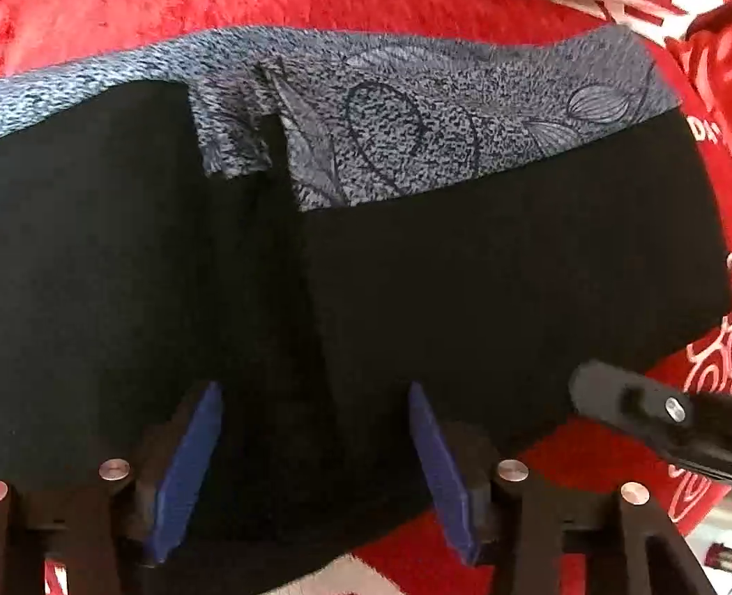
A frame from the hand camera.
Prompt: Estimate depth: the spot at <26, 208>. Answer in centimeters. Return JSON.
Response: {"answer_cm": 11.6}

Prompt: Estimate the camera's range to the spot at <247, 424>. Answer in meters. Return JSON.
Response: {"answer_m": 0.121}

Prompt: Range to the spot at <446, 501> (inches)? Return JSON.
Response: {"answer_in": 3.3}

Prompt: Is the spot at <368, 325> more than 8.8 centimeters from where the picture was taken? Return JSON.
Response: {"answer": true}

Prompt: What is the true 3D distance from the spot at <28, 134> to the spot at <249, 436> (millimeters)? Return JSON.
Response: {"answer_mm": 139}

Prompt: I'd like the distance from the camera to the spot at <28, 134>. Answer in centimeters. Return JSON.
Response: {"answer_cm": 11.7}

